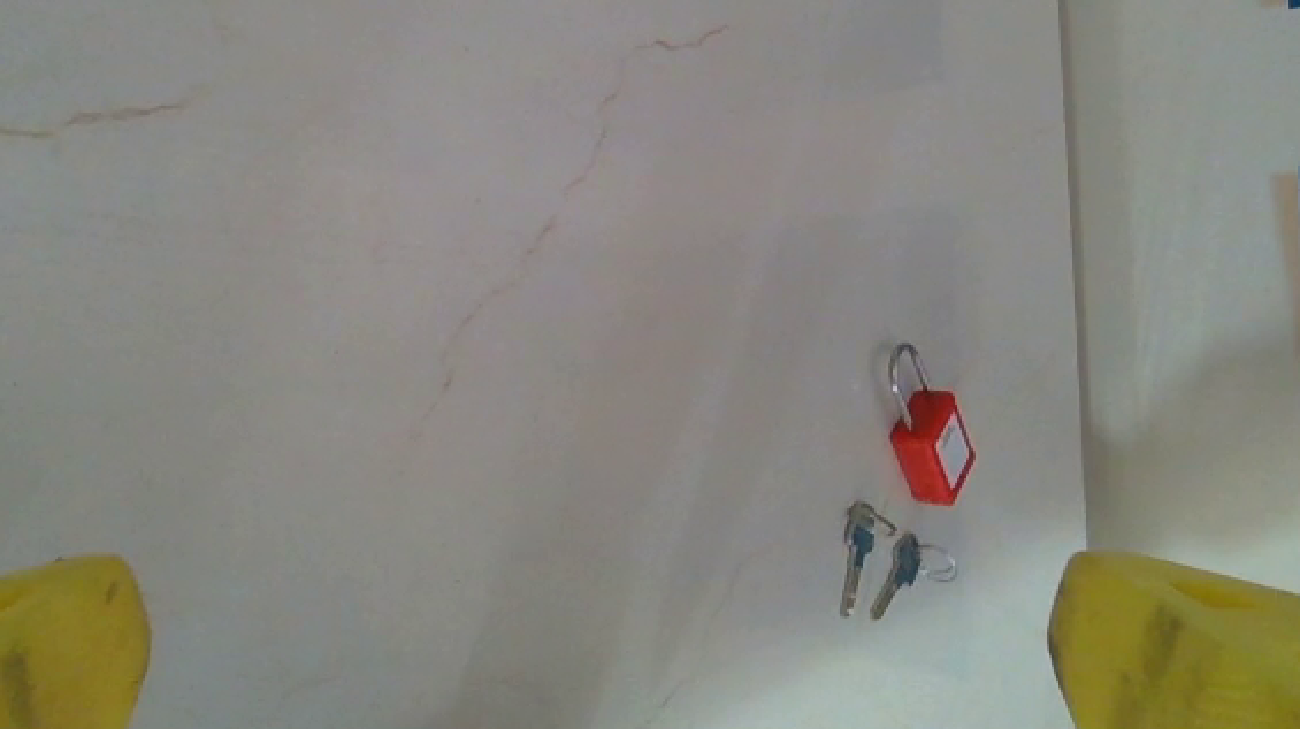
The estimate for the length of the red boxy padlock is 0.082 m.
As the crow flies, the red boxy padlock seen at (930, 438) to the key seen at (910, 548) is 0.061 m.
